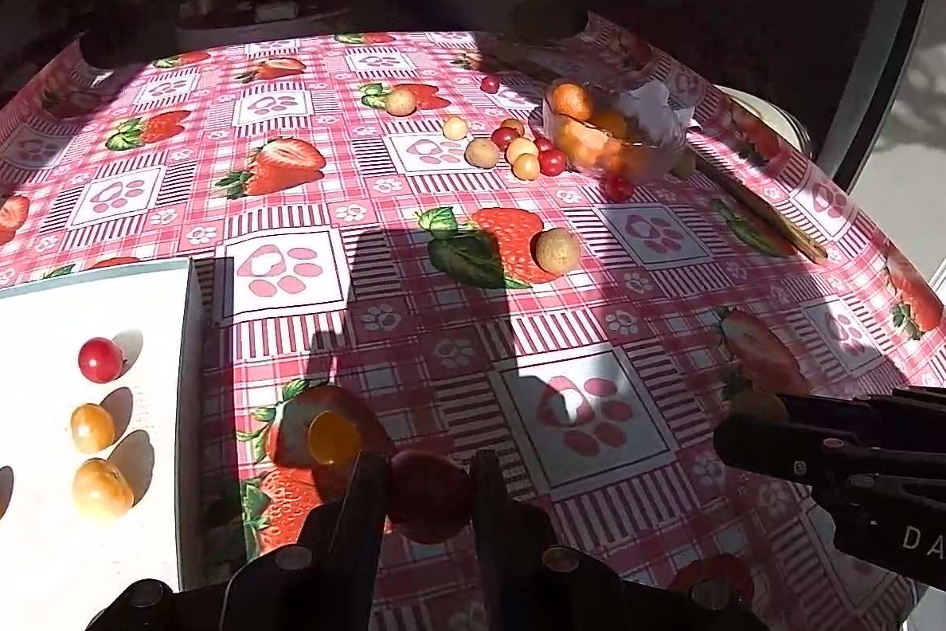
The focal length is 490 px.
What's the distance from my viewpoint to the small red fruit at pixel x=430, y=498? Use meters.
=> 0.109 m.
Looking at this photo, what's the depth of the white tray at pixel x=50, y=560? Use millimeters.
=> 138 mm.
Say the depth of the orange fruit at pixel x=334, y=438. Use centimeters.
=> 18.0 cm.
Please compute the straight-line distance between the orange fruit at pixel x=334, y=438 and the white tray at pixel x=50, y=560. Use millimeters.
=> 132 mm.
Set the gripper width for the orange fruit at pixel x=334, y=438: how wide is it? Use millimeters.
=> 21 mm.
